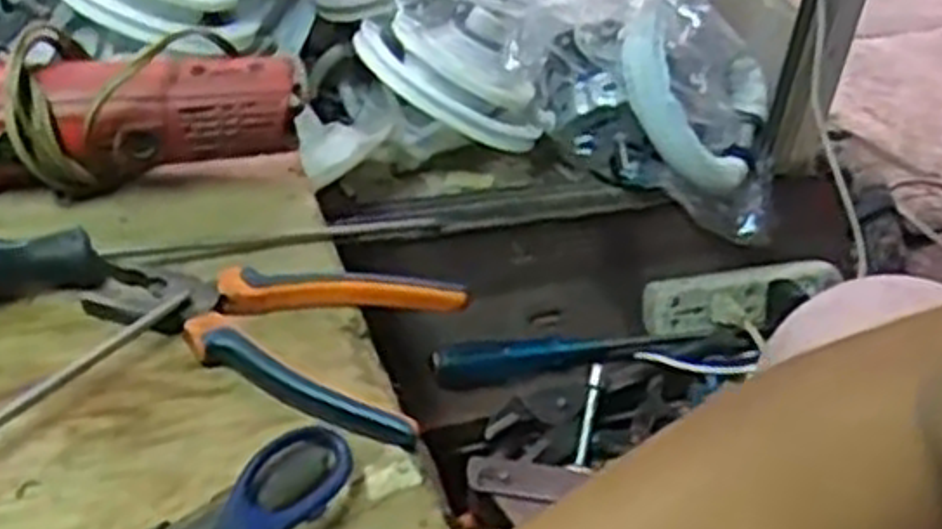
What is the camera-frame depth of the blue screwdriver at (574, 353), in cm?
92.2
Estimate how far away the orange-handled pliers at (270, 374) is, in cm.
59.6
